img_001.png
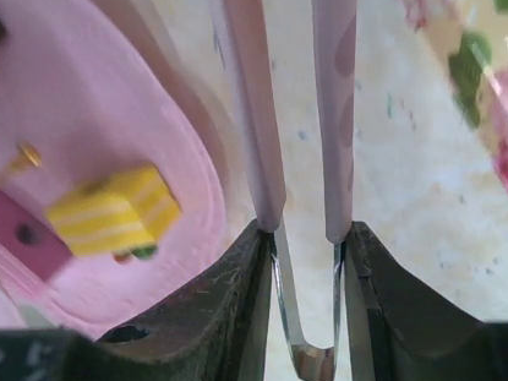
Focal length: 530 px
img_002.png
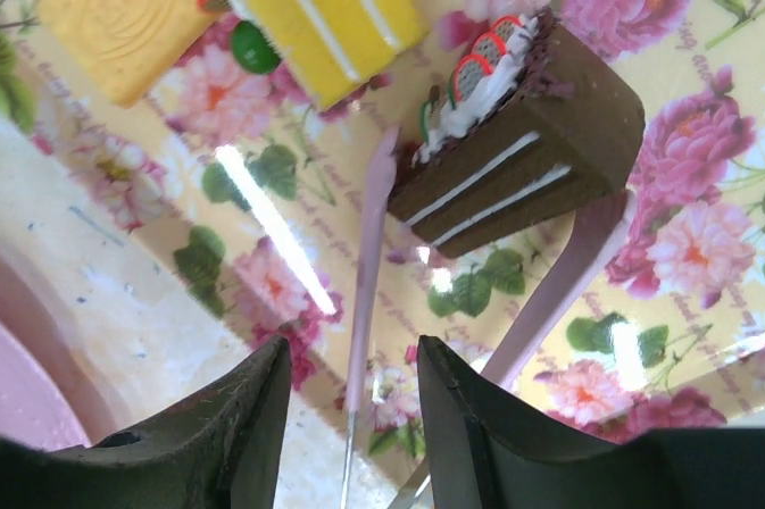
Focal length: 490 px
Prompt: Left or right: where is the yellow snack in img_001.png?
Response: left

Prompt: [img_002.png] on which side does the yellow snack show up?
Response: left

